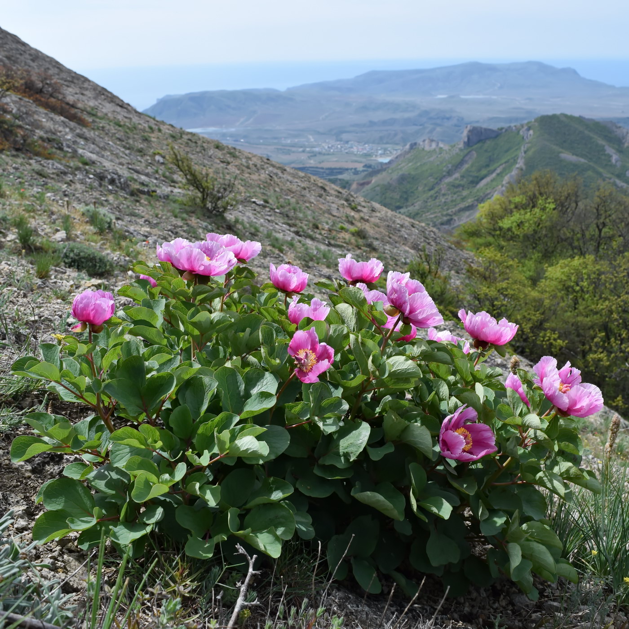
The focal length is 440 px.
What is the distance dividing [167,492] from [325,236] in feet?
54.6

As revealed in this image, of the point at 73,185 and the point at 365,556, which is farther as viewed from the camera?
the point at 73,185

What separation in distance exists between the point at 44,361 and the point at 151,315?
42 centimetres

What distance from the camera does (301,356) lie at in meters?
1.60

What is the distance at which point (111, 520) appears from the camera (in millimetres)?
1522

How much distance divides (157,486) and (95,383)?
1.48ft

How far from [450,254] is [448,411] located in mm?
24456

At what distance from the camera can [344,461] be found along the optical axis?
155 centimetres

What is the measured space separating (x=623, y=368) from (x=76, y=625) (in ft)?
67.1

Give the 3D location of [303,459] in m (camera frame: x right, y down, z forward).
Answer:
(-0.04, 0.57, 1.74)

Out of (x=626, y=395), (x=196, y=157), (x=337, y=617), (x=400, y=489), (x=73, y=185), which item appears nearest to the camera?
(x=337, y=617)

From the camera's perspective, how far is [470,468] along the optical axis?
1807 millimetres

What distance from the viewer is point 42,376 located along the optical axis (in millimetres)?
1543

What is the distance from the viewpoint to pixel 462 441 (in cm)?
154

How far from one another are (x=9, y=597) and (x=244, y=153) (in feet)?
93.8

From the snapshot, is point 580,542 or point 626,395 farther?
point 626,395

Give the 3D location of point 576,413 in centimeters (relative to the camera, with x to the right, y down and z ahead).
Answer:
(94, 35, 160)

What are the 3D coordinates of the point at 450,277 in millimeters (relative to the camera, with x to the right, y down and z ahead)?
(6144, -1676, 20094)

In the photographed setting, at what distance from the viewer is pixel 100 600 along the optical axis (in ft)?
4.77

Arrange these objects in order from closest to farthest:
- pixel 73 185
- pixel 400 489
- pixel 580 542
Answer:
pixel 400 489
pixel 580 542
pixel 73 185

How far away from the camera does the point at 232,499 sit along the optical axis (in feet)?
4.95

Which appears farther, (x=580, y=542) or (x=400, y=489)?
(x=580, y=542)

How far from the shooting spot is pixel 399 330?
6.56ft
